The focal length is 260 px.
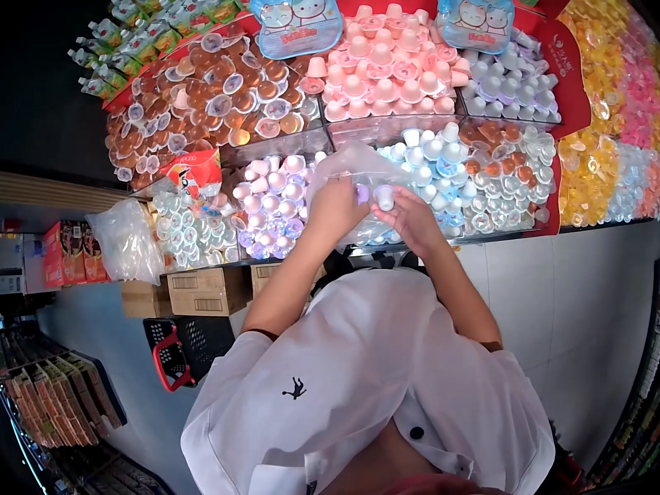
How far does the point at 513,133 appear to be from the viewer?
0.424 metres

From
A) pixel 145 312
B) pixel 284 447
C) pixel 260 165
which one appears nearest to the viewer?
pixel 284 447

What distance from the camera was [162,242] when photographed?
2.141 ft

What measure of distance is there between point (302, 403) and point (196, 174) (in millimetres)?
488

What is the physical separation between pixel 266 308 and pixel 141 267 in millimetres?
518

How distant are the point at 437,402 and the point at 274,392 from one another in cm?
16.5

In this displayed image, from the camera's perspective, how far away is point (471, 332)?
37.9 centimetres

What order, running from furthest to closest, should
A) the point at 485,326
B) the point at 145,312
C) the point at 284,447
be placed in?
the point at 145,312, the point at 485,326, the point at 284,447

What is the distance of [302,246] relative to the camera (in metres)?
0.420

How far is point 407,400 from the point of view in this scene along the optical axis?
200mm

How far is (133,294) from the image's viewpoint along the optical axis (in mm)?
1039

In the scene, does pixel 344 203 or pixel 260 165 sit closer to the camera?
pixel 344 203

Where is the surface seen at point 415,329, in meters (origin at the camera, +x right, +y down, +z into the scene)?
(0.110, 0.106, 0.303)

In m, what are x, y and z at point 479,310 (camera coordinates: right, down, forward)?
(0.259, 0.109, 0.377)

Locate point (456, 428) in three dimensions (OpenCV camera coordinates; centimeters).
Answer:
(11.6, 16.8, 16.9)

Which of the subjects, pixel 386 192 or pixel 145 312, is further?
pixel 145 312

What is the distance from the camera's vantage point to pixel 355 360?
26.1 cm

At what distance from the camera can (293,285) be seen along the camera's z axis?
1.347 feet

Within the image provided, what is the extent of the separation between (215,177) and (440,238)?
455mm

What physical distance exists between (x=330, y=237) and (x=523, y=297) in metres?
1.703

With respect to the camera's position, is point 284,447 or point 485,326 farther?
point 485,326

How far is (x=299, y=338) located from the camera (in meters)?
0.324

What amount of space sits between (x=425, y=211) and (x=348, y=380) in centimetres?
29.9
